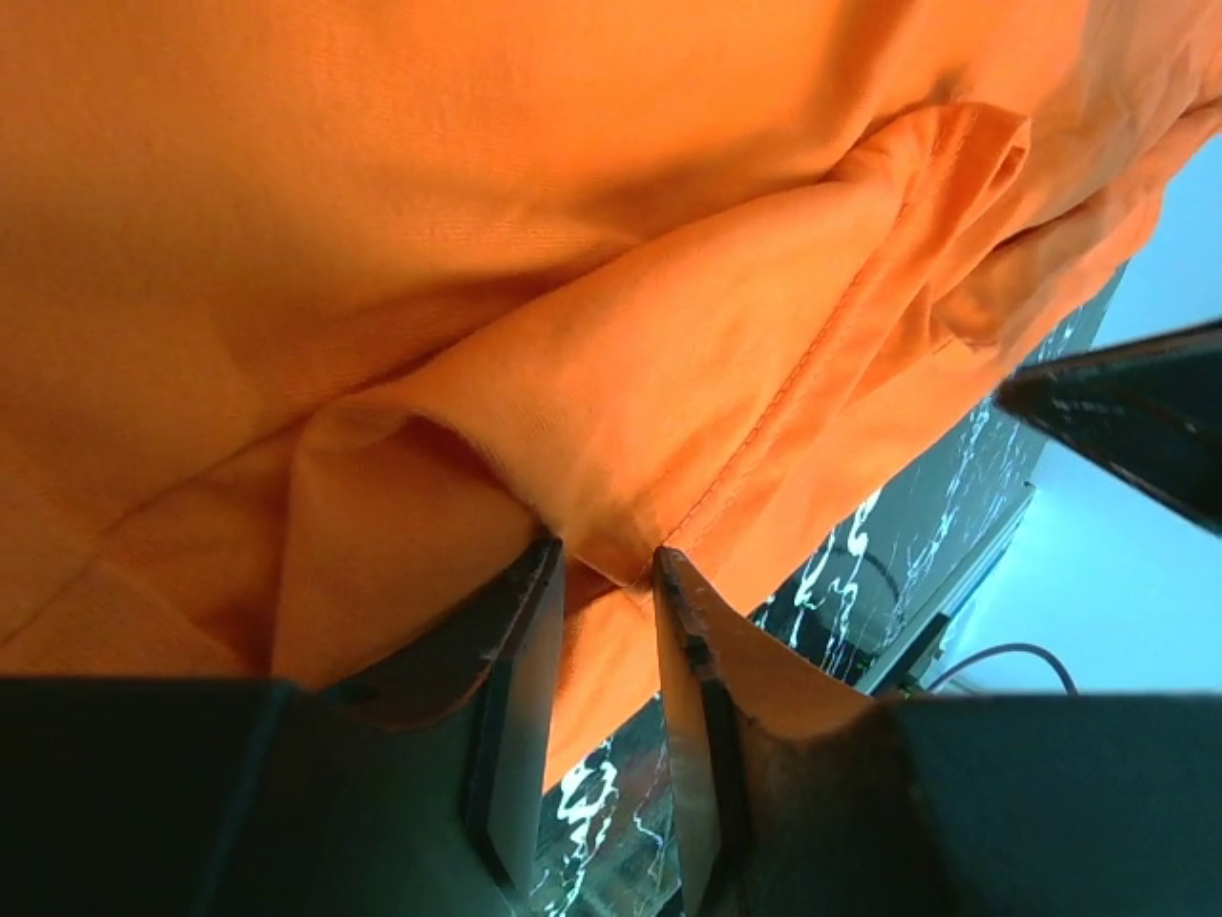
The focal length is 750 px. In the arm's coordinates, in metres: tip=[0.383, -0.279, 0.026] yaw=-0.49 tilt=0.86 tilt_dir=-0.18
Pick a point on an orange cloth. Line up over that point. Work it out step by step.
Orange cloth: at (384, 285)
Spot straight below the gripper: (604, 562)
Error right in the picture ≈ -0.032 m
Error up in the picture ≈ 0.066 m
Picture right, in the arm's axes = (cos(yaw), sin(yaw)) = (cos(-0.49), sin(-0.49)) = (0.882, -0.471)
Picture up, in the arm's axes = (-sin(yaw), cos(yaw)) = (0.471, 0.882)
Move = error right · picture right + error up · picture up = -0.032 · (0.882, -0.471) + 0.066 · (0.471, 0.882) = (0.003, 0.073) m
Target = tip + move = (0.383, -0.279) + (0.003, 0.073) = (0.386, -0.206) m
Length of the move = √(0.003² + 0.073²) = 0.073 m
Already lined up (within 0.02 m)? 0.073 ≥ 0.02, so no
